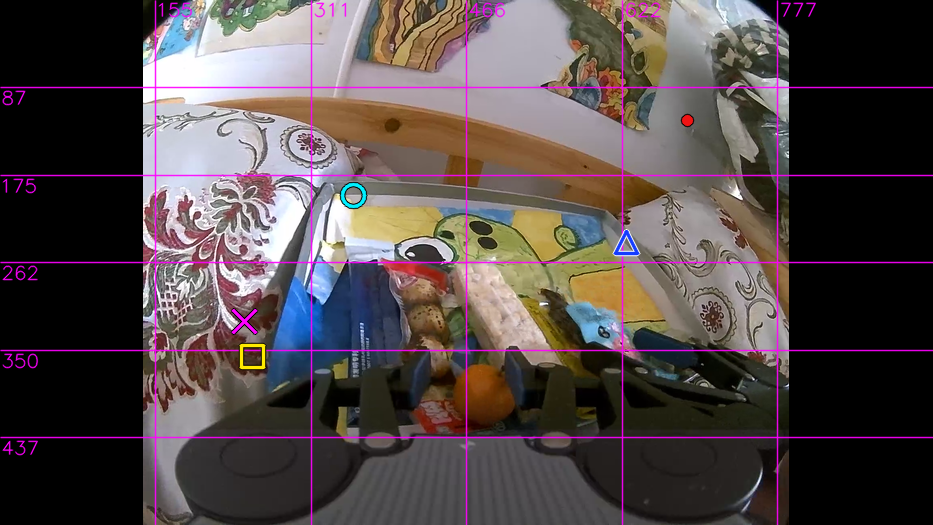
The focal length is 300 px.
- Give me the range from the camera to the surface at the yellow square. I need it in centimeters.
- approx. 14.3 centimetres
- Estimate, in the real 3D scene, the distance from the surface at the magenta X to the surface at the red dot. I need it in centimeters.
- approx. 77.2 centimetres
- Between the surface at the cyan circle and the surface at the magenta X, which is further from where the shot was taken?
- the surface at the cyan circle
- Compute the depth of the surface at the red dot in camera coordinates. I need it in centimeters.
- approx. 44.6 centimetres
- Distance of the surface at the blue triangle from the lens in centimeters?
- approx. 33.8 centimetres
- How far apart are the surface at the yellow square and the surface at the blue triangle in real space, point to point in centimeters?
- approx. 39.4 centimetres
